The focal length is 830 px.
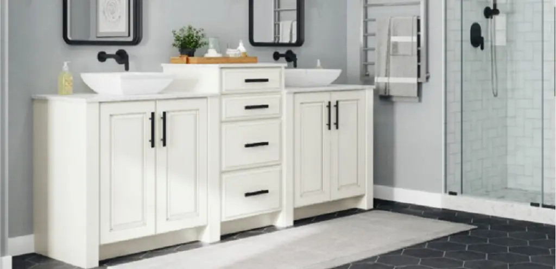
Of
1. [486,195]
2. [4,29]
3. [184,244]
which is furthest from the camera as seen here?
[486,195]

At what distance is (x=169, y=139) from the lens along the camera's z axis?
14.7 ft

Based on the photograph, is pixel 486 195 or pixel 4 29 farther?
pixel 486 195

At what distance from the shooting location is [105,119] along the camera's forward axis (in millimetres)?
4176

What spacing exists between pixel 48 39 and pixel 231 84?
1048 mm

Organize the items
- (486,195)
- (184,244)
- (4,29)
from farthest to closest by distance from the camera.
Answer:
(486,195) > (184,244) > (4,29)

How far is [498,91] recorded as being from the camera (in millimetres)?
5566

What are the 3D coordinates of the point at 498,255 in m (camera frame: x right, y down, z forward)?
(1.18, 0.65, 4.46)

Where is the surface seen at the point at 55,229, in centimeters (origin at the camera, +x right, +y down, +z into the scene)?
(-116, 50, 434)

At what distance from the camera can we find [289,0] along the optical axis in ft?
19.2

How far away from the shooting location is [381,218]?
5477 mm

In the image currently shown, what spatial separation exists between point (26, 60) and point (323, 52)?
2.49 m

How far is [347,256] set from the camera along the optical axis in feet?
14.6

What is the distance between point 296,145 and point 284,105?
28 centimetres

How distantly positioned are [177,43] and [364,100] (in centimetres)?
140

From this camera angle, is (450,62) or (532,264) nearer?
(532,264)

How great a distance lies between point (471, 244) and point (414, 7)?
198 cm

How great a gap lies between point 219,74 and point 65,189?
1.10 m

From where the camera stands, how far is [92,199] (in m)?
4.15

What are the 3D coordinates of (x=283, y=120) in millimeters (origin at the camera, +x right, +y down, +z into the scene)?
(32, -84, 5137)

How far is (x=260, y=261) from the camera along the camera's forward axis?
4309mm

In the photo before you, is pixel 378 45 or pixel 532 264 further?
pixel 378 45

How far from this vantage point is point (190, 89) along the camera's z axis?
489 cm
